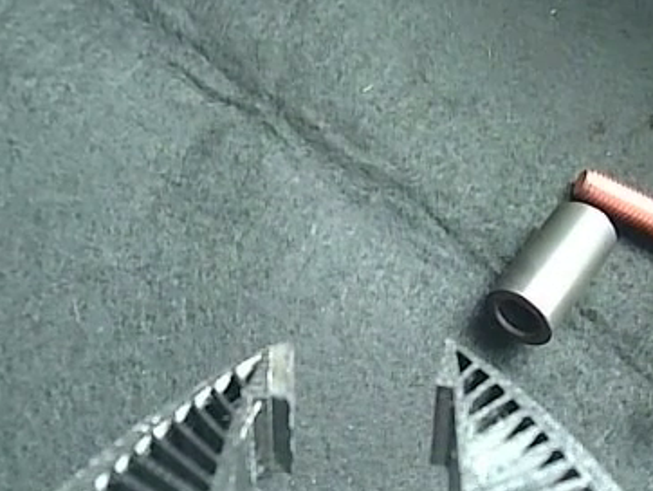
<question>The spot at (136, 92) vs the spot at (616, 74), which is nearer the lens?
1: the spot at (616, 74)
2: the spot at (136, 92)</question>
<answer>2</answer>
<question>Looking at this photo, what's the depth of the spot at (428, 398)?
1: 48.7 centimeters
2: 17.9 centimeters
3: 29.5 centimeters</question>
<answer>2</answer>
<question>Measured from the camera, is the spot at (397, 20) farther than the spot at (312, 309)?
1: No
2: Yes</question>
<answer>2</answer>
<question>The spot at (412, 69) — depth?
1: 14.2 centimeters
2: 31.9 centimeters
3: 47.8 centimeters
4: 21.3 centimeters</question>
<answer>4</answer>
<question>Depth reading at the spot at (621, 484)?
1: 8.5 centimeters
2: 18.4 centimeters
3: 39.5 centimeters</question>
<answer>2</answer>
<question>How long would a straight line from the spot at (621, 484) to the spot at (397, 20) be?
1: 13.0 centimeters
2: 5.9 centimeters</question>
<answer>1</answer>
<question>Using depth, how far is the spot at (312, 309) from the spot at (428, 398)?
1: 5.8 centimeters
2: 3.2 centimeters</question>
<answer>2</answer>
